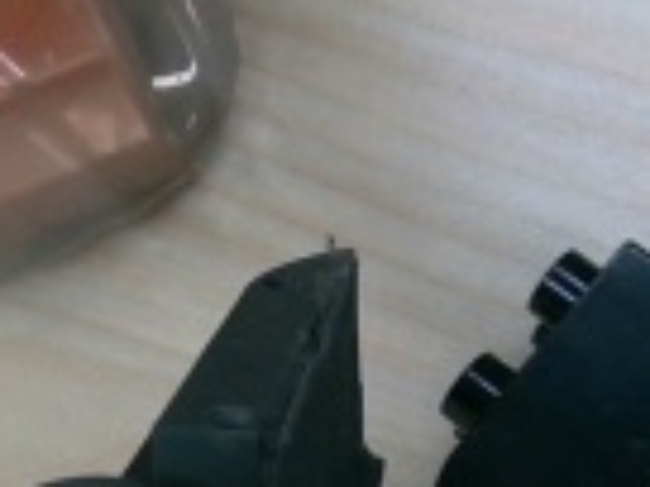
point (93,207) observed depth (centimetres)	16
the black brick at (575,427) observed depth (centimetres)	9
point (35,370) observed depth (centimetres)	16
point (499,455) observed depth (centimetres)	9
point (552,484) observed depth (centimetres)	9
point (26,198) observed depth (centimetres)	15
